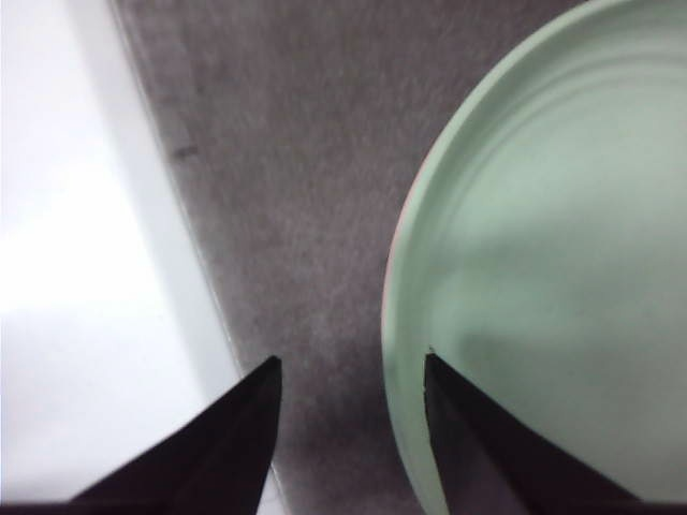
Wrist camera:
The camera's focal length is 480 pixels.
does the green plate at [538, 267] fall within 40 millimeters of gripper tips
Yes or no?

no

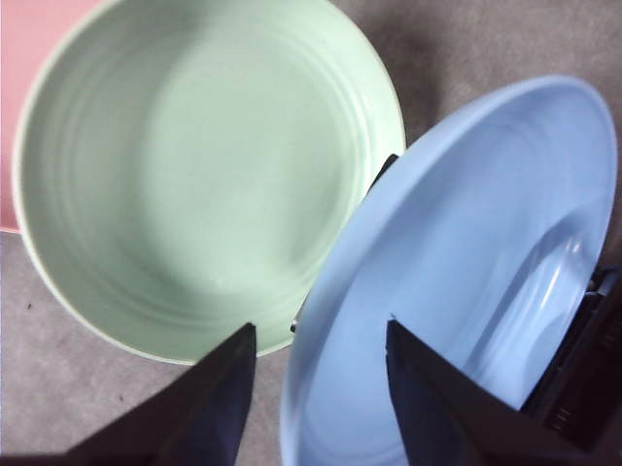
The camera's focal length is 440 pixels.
does the blue plate at [471, 245] fall within 160 millimeters of gripper tips
Yes or no?

yes

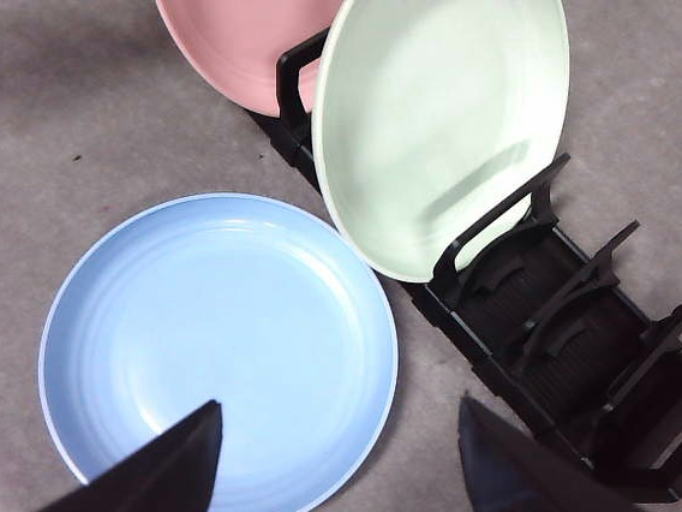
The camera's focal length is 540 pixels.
does the black dish rack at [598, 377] fall within 200 millimeters of gripper tips
Yes or no?

no

